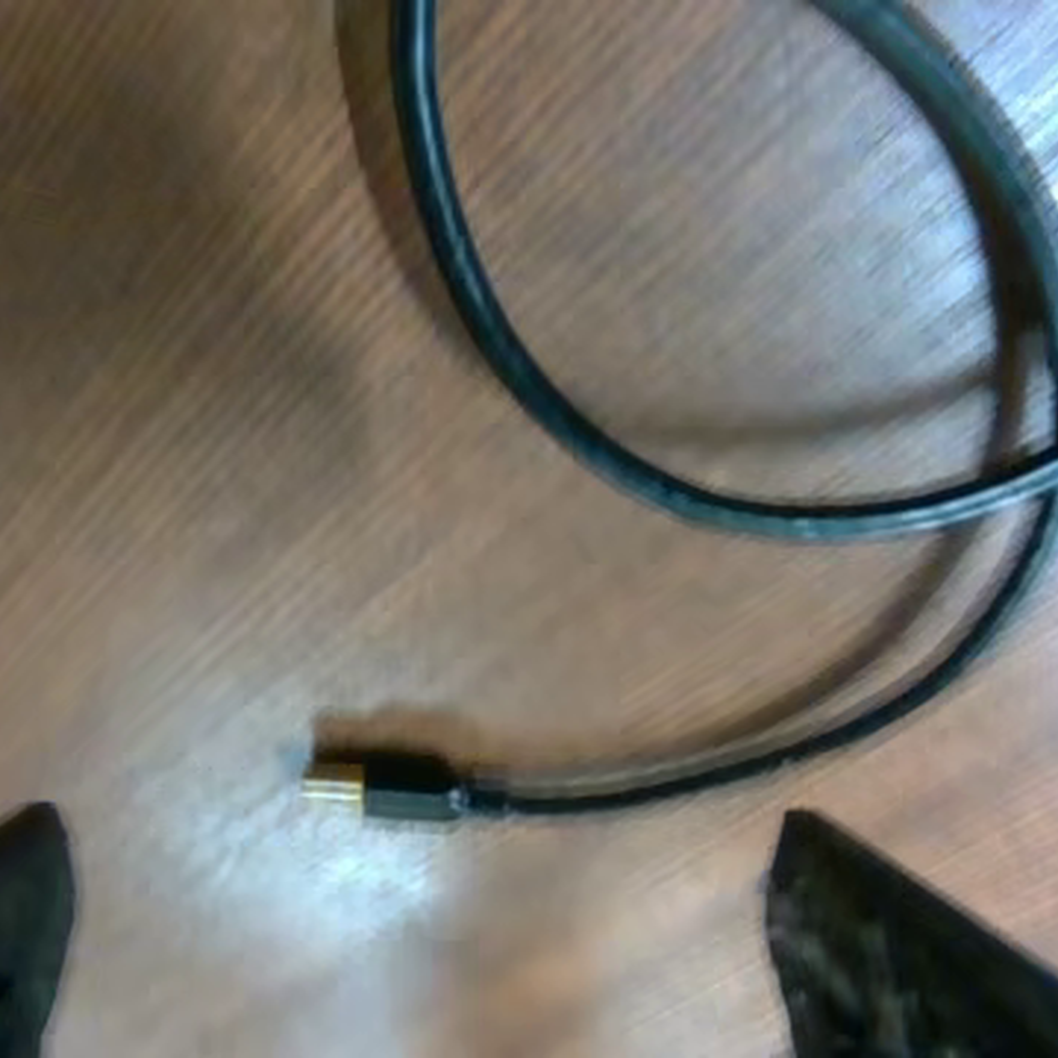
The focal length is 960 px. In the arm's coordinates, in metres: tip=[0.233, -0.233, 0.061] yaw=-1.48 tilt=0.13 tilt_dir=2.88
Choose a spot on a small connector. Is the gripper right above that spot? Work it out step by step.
Small connector: at (404, 783)
Spot straight below the gripper: (446, 506)
Error right in the image ≈ -0.007 m
Error up in the image ≈ -0.064 m
Image right, in the arm's axes = (cos(yaw), sin(yaw)) = (cos(-1.48), sin(-1.48)) = (0.091, -0.996)
Image up, in the arm's axes = (-sin(yaw), cos(yaw)) = (0.996, 0.091)
Move = error right × image right + error up × image up = -0.007 × (0.091, -0.996) + (-0.064) × (0.996, 0.091) = (-0.064, 0.001) m
Target = tip + move = (0.233, -0.233) + (-0.064, 0.001) = (0.169, -0.232) m
Distance to move = √((-0.064)² + 0.001²) = 0.064 m
Lined up (within 0.02 m)? 0.064 ≥ 0.02, so no
